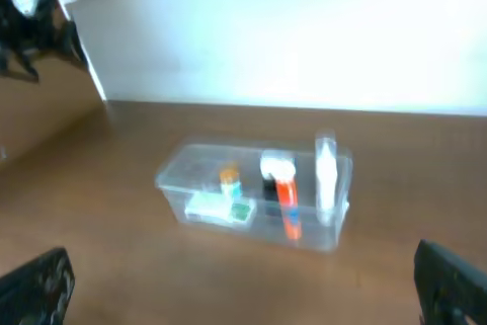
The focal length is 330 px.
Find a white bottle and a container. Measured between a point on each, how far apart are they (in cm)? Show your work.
White bottle: pixel (326, 142), depth ≈ 49.3 cm
Container: pixel (197, 207), depth ≈ 57.7 cm
Offset in the image plane ≈ 23.0 cm
Depth offset = 57.7 - 49.3 = 8.4 cm
Total distance = √(offset in the image plane² + depth offset²) = √(23.0² + 8.4²) = 24.5 cm
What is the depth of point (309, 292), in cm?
45.7
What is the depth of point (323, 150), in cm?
49.5
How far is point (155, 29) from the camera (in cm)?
100.0
